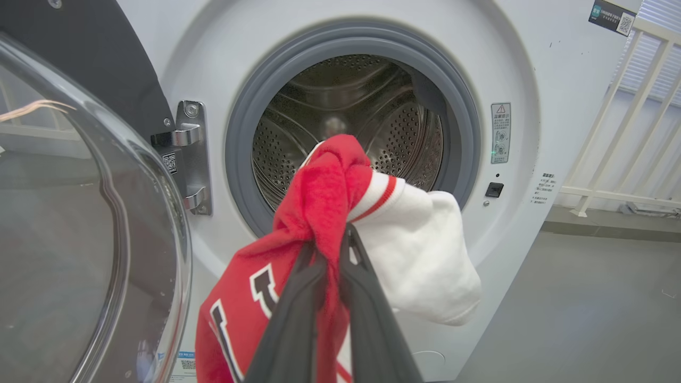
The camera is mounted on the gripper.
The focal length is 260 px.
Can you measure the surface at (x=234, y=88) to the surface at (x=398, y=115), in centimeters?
The actual distance between the surface at (x=234, y=88) and the surface at (x=398, y=115) is close to 45.7 cm.

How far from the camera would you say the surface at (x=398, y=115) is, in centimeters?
The z-distance from the camera to the surface at (x=398, y=115) is 65.2 cm.

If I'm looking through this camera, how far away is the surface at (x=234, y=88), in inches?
The surface at (x=234, y=88) is at a depth of 11.2 in.

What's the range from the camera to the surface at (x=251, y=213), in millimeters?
In this image, the depth of the surface at (x=251, y=213) is roughly 352 mm.

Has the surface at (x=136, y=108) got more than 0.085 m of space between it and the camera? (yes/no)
yes

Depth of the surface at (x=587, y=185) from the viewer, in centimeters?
The depth of the surface at (x=587, y=185) is 131.7 cm.

